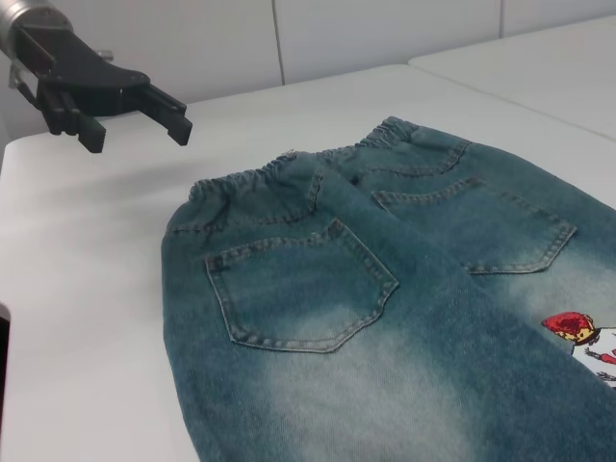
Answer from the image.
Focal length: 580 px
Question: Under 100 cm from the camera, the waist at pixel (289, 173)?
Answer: Yes

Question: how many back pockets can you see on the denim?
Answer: Two back pockets are visible.

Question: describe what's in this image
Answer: A pair of faded blue jeans with an elastic waistband and a colorful print lies on a white surface, with a dark robot gripper at the upper left.

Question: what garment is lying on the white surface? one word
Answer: Jeans

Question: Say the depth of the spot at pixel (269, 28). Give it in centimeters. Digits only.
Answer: 85.3

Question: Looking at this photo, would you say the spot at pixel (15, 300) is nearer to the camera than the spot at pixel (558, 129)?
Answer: Yes

